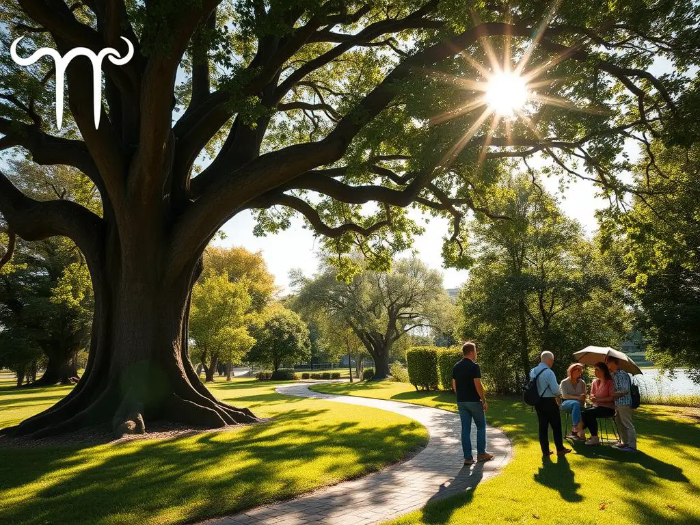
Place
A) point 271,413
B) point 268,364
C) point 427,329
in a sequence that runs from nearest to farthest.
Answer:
1. point 271,413
2. point 427,329
3. point 268,364

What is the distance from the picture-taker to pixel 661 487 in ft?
17.3

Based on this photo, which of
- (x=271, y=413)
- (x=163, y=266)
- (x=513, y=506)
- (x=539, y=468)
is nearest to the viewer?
(x=513, y=506)

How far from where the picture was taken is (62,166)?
31.6m

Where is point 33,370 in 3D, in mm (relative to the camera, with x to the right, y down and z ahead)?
(-35266, 12009, 46469)

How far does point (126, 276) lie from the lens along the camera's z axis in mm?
10531

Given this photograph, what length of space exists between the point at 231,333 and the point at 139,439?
26.7m

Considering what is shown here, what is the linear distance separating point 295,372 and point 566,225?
35113 millimetres

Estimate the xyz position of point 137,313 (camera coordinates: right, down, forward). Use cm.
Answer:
(-529, 127, 1038)

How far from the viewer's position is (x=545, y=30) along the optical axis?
8797mm

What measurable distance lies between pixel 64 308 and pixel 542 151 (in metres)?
34.0

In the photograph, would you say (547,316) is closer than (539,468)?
No

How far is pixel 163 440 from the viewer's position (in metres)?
8.65

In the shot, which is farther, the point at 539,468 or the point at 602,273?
the point at 602,273

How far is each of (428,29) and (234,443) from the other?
11563mm

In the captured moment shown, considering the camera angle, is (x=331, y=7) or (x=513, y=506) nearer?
(x=513, y=506)

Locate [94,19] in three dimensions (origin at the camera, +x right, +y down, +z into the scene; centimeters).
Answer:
(-856, -814, 1396)

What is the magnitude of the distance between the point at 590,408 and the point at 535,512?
4805mm

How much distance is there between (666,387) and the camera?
28.2 m

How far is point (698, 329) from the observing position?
13.8 metres

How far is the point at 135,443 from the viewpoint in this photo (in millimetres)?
8367

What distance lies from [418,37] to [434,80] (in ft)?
16.9

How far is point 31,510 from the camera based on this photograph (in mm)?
4727
